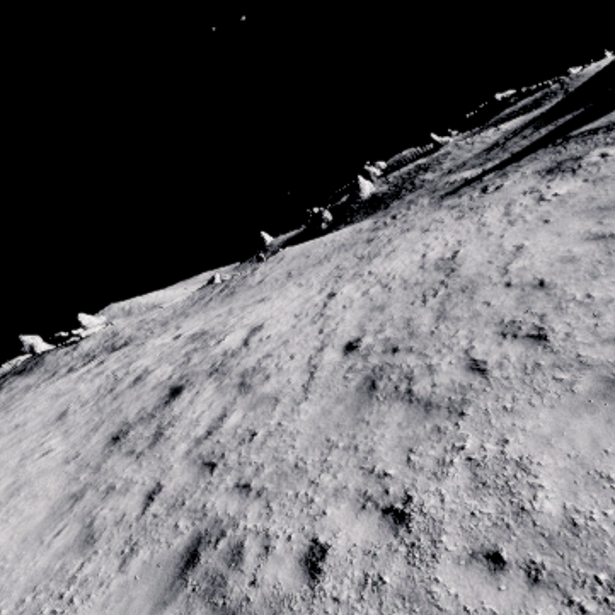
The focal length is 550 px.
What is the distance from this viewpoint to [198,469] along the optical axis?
947 cm

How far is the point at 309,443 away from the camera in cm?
867

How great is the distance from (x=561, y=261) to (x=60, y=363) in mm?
32930

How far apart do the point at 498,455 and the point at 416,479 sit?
40.5 inches

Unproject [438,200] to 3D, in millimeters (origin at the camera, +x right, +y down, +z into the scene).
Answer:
(6942, -5622, 28886)

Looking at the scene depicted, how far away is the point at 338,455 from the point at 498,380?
8.57 ft

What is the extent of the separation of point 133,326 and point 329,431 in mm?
31441

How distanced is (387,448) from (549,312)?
13.1 feet

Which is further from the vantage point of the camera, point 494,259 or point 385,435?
point 494,259

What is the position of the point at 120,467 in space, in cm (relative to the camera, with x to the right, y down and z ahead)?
(-373, 321, 1084)

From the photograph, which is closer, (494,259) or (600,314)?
(600,314)

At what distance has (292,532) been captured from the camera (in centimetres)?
673

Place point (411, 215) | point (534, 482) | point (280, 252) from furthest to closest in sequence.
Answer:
point (280, 252), point (411, 215), point (534, 482)

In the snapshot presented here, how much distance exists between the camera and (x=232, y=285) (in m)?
35.6

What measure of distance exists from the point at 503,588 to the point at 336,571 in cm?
181

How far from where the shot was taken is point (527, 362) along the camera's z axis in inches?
320

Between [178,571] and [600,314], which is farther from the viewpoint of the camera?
[600,314]

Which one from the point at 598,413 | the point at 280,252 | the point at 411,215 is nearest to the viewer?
the point at 598,413

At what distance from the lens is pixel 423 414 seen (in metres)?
8.00

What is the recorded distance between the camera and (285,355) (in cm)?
1342

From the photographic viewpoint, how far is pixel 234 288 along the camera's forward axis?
34.1 m

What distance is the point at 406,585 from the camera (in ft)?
17.2

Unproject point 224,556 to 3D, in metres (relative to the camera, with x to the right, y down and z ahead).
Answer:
(-1.06, 3.17, 6.85)
